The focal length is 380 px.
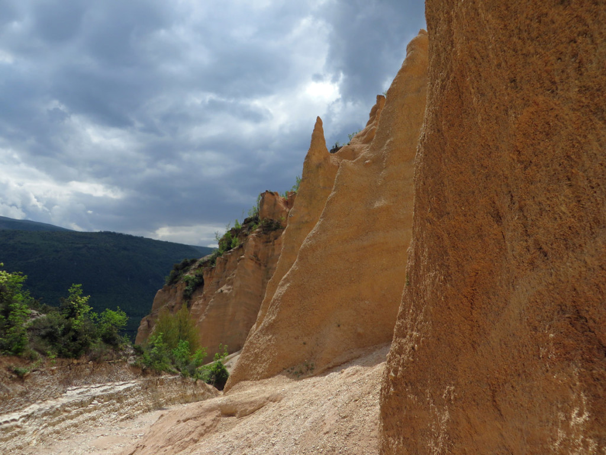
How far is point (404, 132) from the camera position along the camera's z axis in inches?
377

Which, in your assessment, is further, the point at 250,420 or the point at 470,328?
the point at 250,420

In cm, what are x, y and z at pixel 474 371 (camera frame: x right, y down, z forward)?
(115, 96, 254)

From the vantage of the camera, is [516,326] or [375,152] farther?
[375,152]

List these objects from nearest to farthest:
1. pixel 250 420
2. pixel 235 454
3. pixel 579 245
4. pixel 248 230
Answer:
pixel 579 245 < pixel 235 454 < pixel 250 420 < pixel 248 230

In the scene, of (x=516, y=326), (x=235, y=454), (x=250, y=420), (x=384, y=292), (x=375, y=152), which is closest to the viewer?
(x=516, y=326)

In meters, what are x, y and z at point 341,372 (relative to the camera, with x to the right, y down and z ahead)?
(0.62, 2.36, 6.21)

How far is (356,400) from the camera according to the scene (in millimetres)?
4441

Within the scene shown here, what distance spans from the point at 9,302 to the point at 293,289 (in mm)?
6795

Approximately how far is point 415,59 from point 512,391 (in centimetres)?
969

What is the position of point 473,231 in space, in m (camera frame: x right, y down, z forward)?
(1.21, 0.03, 2.71)

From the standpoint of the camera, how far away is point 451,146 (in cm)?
297

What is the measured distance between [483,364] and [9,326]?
10.2 meters

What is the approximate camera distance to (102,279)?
208 feet

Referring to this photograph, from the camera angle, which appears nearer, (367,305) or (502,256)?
(502,256)

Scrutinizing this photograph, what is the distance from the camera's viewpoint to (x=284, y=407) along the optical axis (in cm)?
550

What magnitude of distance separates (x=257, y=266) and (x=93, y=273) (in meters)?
49.2

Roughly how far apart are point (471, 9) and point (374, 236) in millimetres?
6139

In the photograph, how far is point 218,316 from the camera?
77.4ft

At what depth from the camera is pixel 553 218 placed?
6.38 feet

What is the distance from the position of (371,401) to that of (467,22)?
3753 mm

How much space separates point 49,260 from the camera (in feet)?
192

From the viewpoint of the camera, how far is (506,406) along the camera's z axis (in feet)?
7.30
